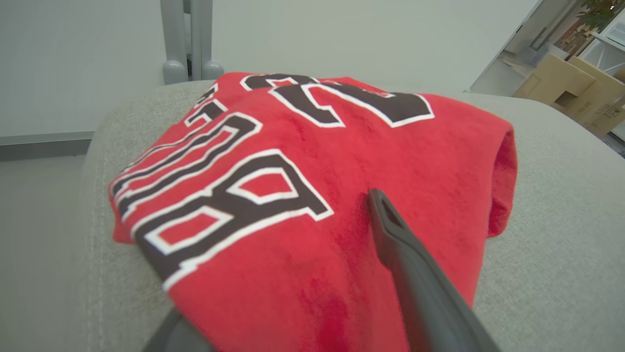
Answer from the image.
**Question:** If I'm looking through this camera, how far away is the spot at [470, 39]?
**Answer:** 74.0 centimetres

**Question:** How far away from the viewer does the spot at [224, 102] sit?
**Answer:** 12.6 centimetres

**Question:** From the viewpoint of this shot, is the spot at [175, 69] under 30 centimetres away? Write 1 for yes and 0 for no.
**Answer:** 0

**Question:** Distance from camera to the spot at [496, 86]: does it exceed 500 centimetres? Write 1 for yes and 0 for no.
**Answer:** 0

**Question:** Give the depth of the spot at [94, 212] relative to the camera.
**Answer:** 15.2 centimetres

